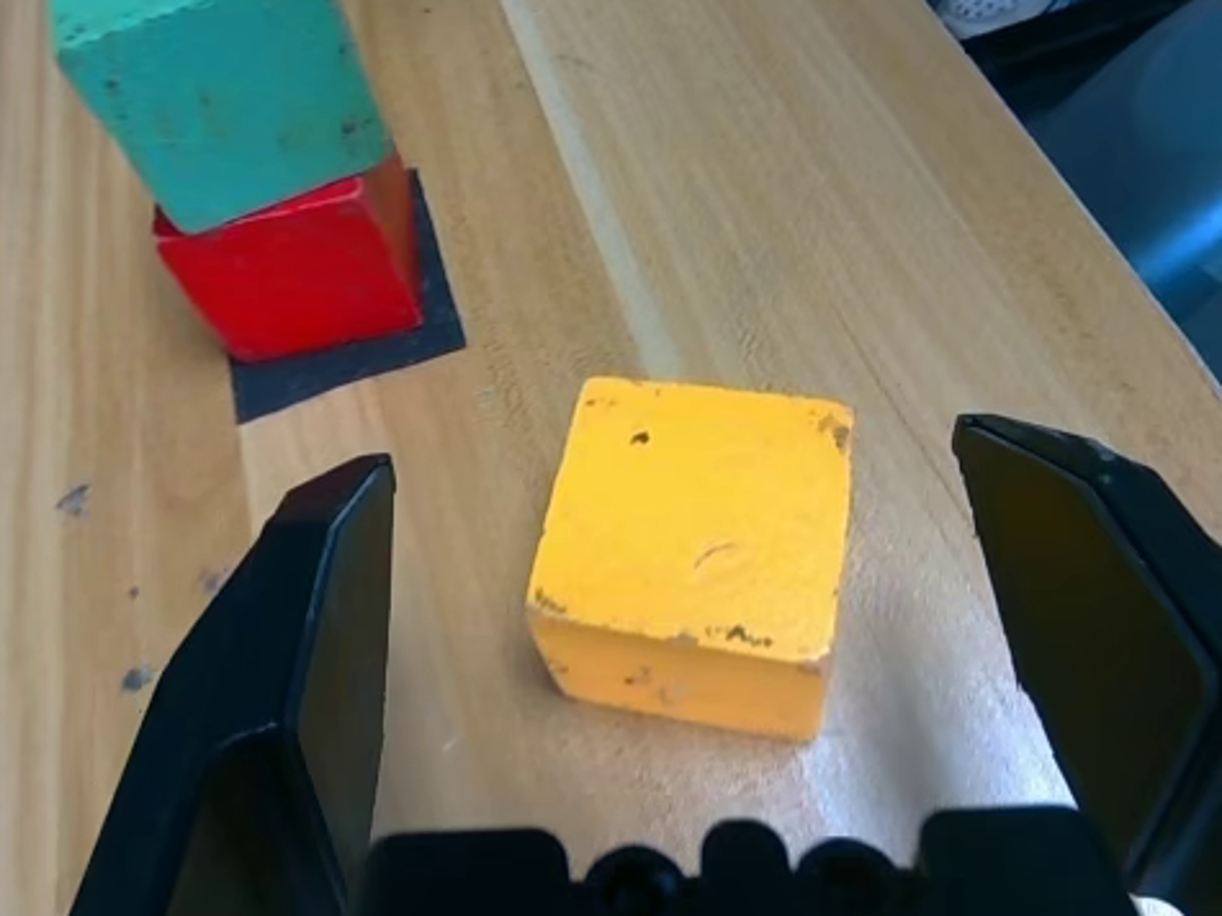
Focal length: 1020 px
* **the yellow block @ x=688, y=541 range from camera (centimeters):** 13.6
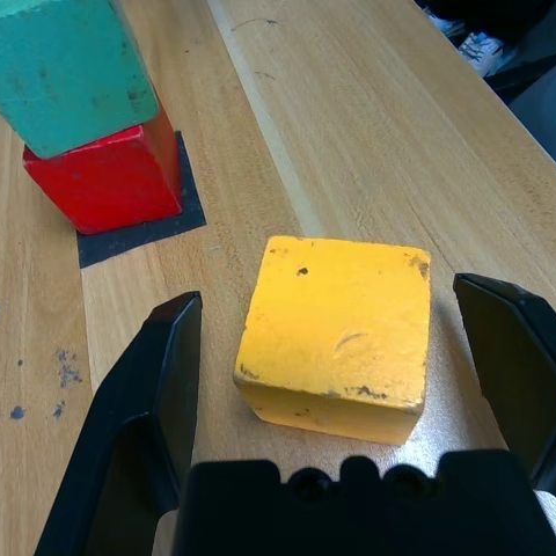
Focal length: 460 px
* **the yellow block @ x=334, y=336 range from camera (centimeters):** 10.2
